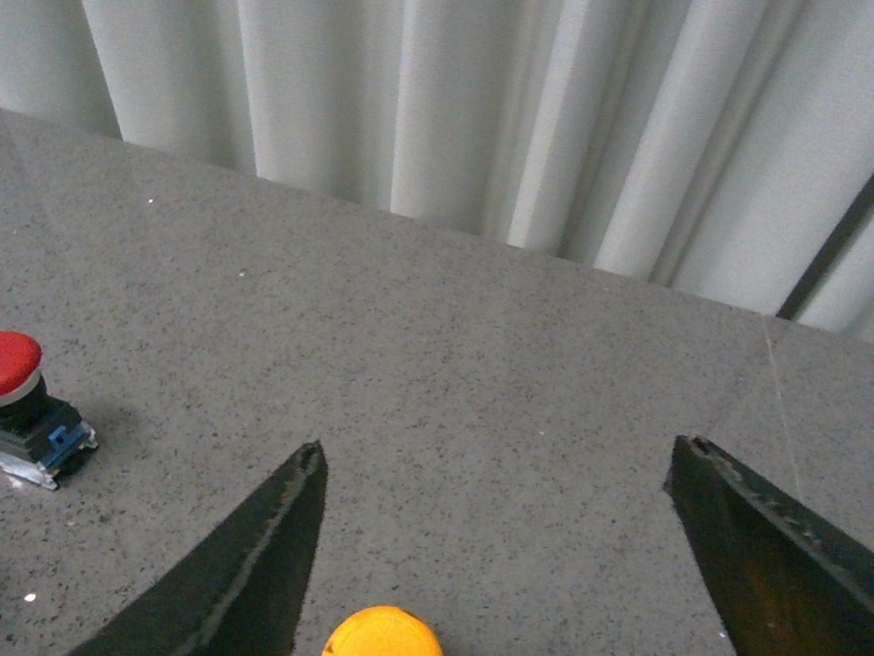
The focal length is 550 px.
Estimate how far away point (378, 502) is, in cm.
29.0
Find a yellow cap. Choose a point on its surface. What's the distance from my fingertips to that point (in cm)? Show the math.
Where the fingertips would meet: pixel (480, 456), depth: about 10.0 cm
Yellow cap: pixel (381, 634), depth: about 17.1 cm
Forward = object depth - fingertip depth = 17.1 - 10.0 = 7.1 cm
Right of the fingertips: about -2.6 cm
Down from the fingertips: about 7.3 cm
Straight-line distance = sqrt(forward^2 + right^2 + down^2) = sqrt(7.1^2 + (-2.6)^2 + 7.3^2) = 10.5 cm
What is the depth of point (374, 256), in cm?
45.7
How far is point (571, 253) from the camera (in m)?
0.52
